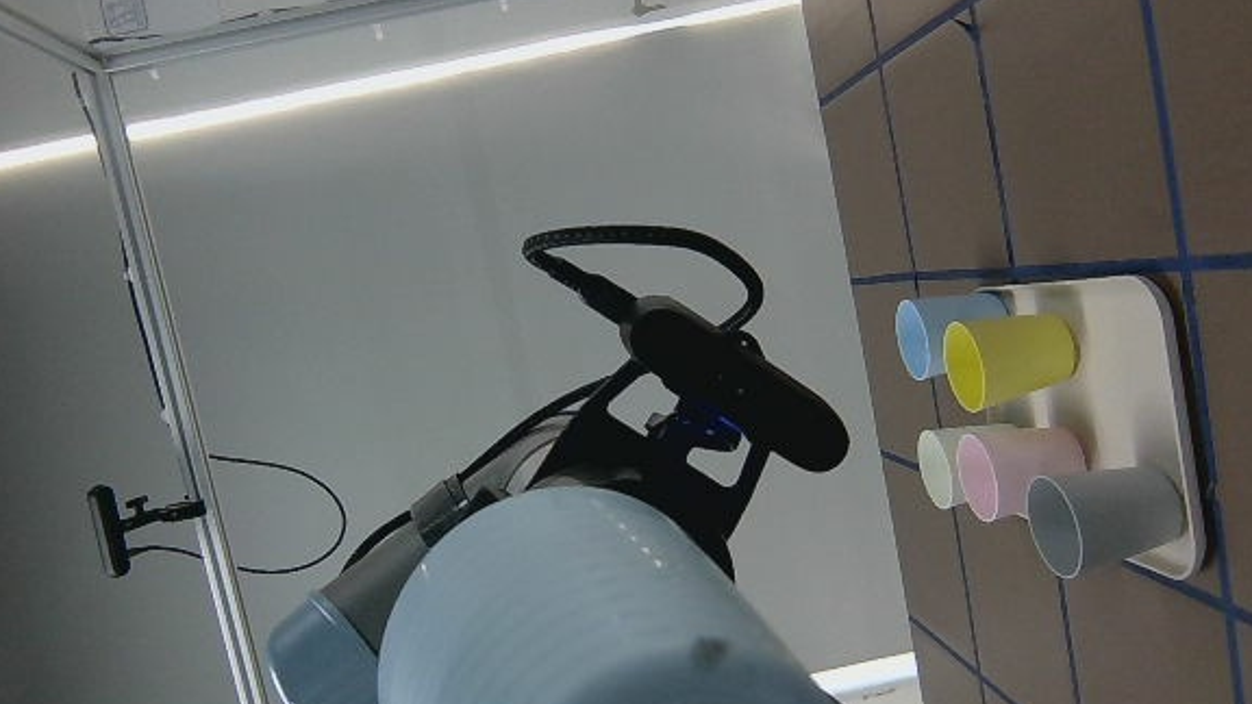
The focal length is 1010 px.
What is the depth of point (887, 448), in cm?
136.2
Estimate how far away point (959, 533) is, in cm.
115.9
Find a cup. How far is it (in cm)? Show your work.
Pixel: (1096, 516)
Edge pixels: (1032, 535), (1171, 485)
Apparent span = √((1171 − 1032)² + (535 − 485)²) = 148 px
True span ≈ 10.3 cm
Depth = focal length × true span / apparent span = 1010 × 10.3 / 148 = 70.3 cm
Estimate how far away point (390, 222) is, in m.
2.555
